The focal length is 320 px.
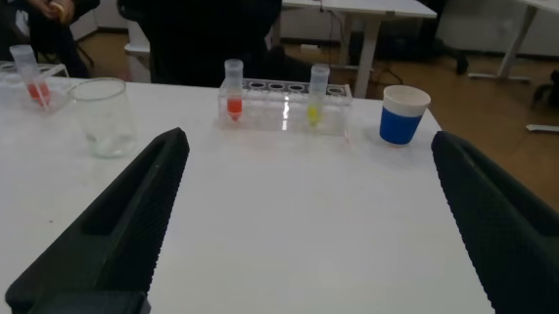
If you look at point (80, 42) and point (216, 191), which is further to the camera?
point (80, 42)

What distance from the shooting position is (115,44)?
3.164 metres

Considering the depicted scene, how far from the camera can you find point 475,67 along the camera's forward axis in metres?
2.978

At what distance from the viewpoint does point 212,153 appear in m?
0.538

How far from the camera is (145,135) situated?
22.52 inches

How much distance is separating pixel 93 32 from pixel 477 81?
3.850 meters

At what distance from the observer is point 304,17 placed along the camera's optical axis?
327.7 centimetres

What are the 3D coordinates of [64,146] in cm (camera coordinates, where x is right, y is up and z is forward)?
(-36.0, 1.8, 53.6)

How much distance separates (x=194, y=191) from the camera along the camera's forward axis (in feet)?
1.513

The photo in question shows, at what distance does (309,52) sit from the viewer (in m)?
3.182

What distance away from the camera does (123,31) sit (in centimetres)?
349.1

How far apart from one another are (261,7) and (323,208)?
0.829m

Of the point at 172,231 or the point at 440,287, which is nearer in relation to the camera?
the point at 440,287

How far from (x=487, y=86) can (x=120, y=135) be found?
2993mm

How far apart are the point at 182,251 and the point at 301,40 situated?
11.018ft

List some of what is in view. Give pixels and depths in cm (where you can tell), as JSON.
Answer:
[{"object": "yellow-tipped tube", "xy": [317, 94], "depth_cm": 55.0}, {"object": "rack", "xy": [288, 107], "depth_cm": 59.4}, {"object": "beaker", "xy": [105, 118]}, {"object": "cup", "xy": [404, 113], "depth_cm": 51.9}]

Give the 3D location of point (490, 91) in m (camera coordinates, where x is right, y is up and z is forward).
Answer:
(1.740, 0.539, 2.547)

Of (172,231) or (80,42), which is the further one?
(80,42)
